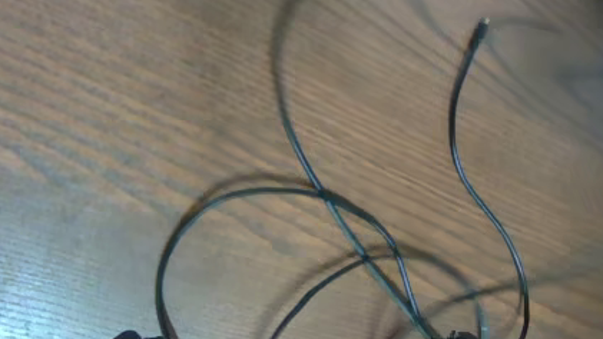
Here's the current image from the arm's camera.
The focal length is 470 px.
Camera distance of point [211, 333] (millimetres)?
335

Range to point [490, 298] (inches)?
16.9

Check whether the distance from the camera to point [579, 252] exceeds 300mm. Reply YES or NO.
YES

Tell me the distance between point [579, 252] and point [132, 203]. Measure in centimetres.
43.6

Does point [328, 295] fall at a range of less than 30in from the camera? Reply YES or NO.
YES

